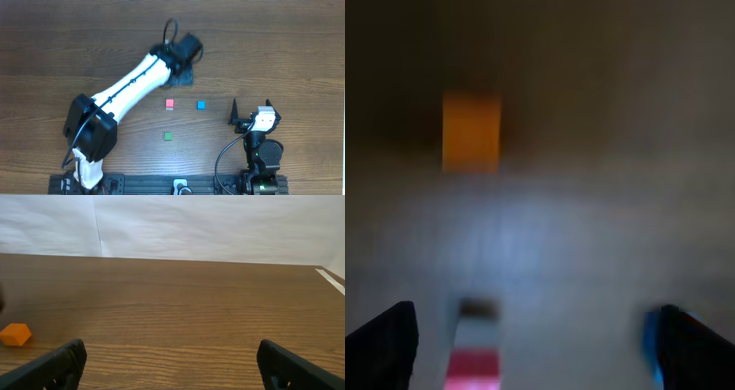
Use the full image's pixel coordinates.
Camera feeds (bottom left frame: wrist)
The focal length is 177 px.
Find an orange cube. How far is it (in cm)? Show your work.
Position in the image: (14, 333)
Endpoints: (15, 322), (15, 346)
Span in pixels = 346 - 322 = 24 px
Real span ≈ 3.8 cm
Depth = focal length × real span / span in pixels = 177 × 3.8 / 24 = 28.0 cm
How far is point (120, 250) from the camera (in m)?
0.603
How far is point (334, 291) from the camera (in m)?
0.493
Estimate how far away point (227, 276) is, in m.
0.539
